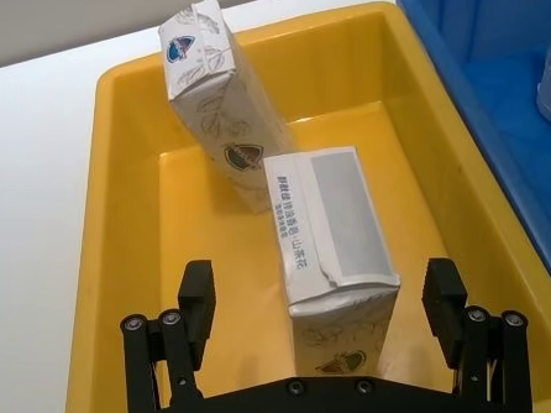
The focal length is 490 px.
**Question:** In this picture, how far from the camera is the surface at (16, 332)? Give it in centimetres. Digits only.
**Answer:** 28.4

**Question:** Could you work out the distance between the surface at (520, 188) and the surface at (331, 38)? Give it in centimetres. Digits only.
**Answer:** 15.0

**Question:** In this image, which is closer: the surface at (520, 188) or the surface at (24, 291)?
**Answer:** surface at (520, 188)

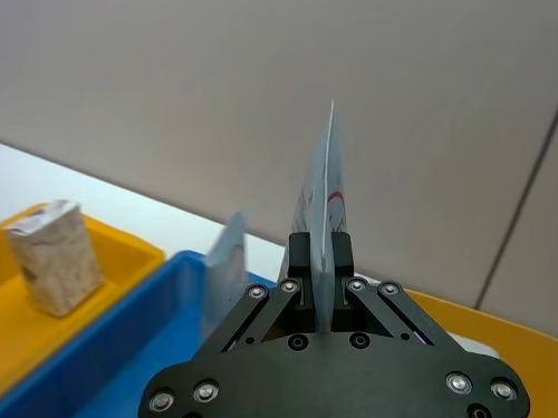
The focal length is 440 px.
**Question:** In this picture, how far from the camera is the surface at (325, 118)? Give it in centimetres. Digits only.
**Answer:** 42.8

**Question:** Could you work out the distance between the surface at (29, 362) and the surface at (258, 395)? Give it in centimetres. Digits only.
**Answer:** 29.1

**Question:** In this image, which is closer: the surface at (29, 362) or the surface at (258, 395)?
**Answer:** surface at (258, 395)

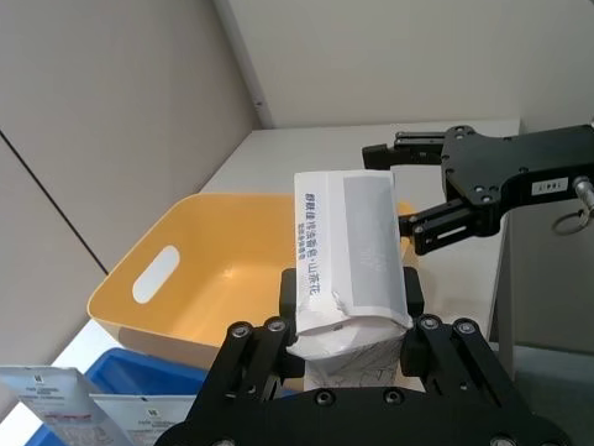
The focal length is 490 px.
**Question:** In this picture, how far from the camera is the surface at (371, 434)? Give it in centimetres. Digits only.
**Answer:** 10.7

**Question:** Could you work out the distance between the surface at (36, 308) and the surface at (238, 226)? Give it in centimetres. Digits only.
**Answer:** 23.1

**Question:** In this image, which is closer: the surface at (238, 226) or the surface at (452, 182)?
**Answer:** surface at (452, 182)

